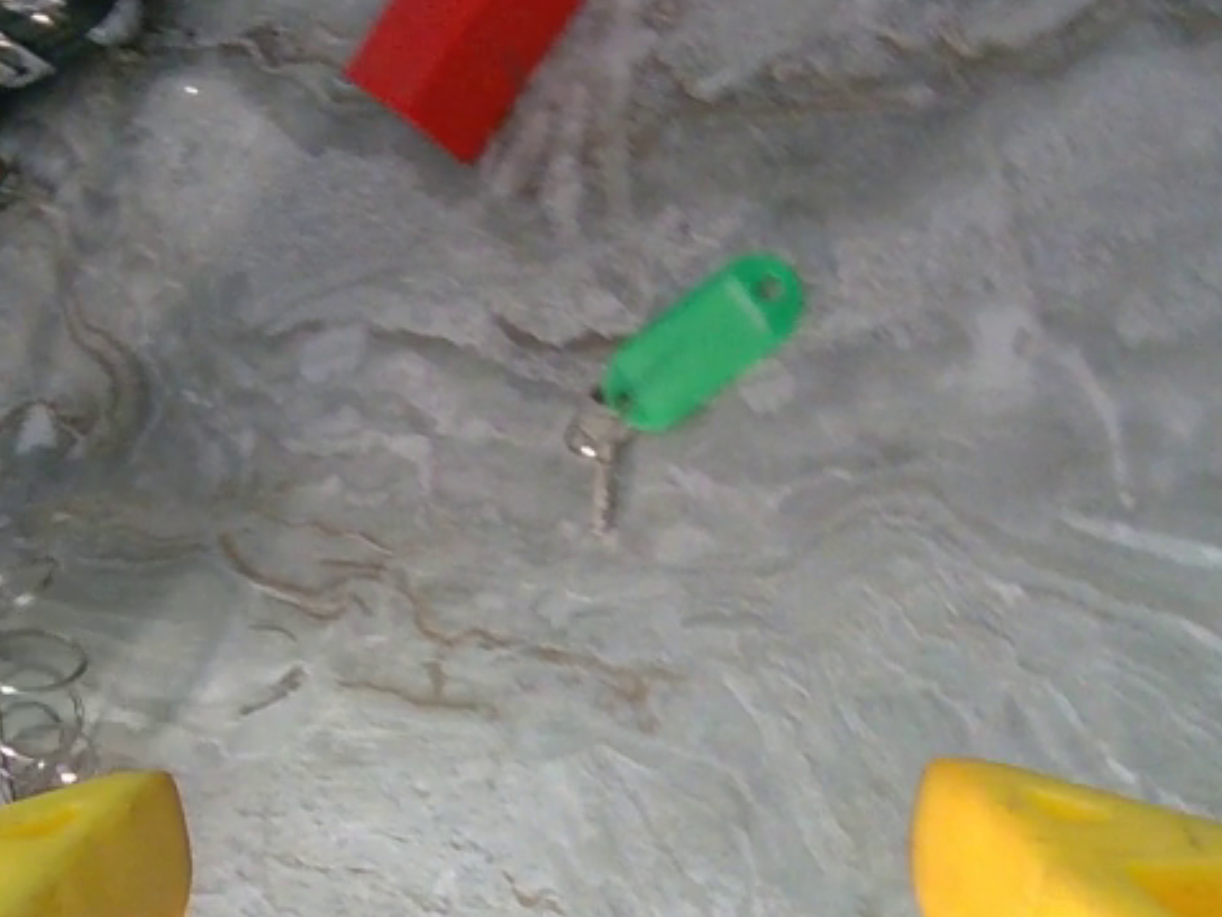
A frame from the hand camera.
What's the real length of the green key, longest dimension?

around 4.9 cm

